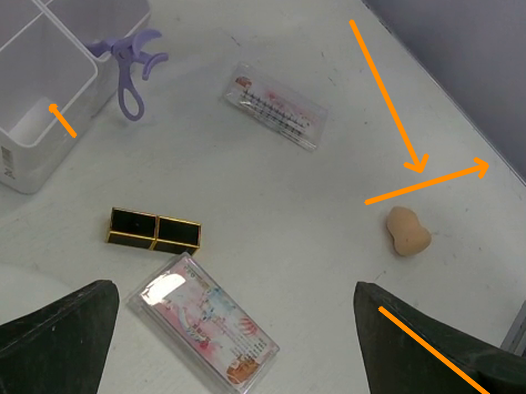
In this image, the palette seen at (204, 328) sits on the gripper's left.
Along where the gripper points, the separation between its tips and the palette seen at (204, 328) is nine centimetres.
